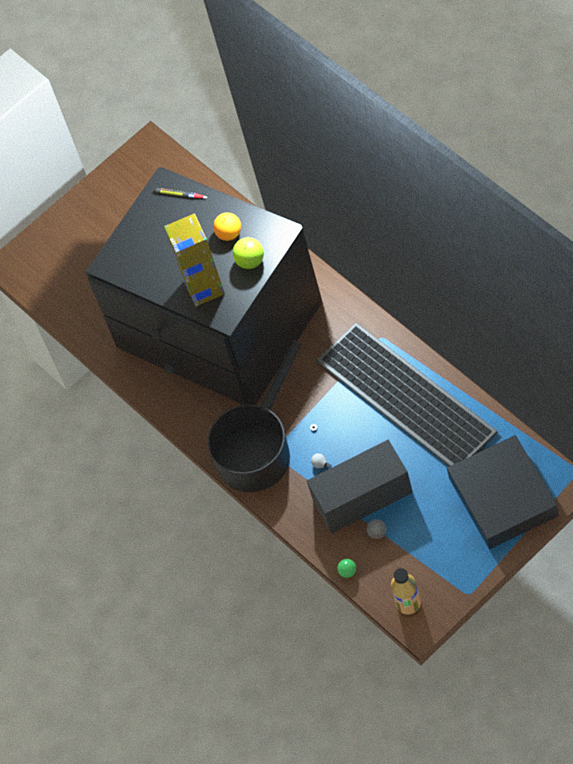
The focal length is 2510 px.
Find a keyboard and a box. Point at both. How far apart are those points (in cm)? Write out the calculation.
Keyboard: pixel (406, 396), depth ≈ 553.5 cm
Box: pixel (195, 260), depth ≈ 524.7 cm
Offset in the image plane ≈ 53.9 cm
Depth offset = 553.5 - 524.7 = 28.8 cm
Straight-line distance = sqrt(offset in the image plane^2 + depth offset^2) = sqrt(53.9^2 + 28.8^2) = 61.1 cm
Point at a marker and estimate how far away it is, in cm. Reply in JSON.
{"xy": [177, 193], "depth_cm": 552.7}
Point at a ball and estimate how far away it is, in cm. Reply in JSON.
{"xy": [376, 529], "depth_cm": 535.8}
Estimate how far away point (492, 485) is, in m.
5.35
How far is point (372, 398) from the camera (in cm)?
554.5
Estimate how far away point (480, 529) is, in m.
5.32
